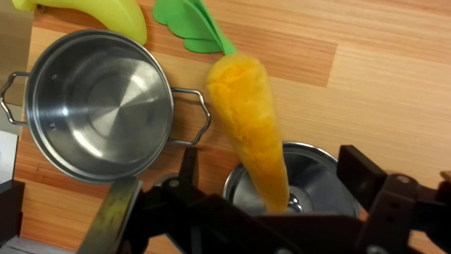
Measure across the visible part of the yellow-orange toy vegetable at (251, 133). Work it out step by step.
Physical size: about 3.3 cm
Edges: (230, 141), (277, 125)
Size in pixels = sqrt((277 - 230)^2 + (141 - 125)^2) = 50 px
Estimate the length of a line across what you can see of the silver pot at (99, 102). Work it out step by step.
Physical size: about 10.8 cm
Edges: (46, 49), (156, 157)
Size in pixels = sqrt((156 - 46)^2 + (157 - 49)^2) = 154 px
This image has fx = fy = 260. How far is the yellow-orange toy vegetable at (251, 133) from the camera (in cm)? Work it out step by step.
Depth = focal length * physical size / size in pixels = 260 * 3.3 / 50 = 17.2 cm
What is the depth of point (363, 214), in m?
0.20
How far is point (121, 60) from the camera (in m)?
0.20
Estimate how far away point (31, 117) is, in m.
0.18
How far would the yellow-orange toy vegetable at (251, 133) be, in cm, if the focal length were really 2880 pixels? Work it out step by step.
Depth = focal length * physical size / size in pixels = 2880 * 3.3 / 50 = 190.1 cm
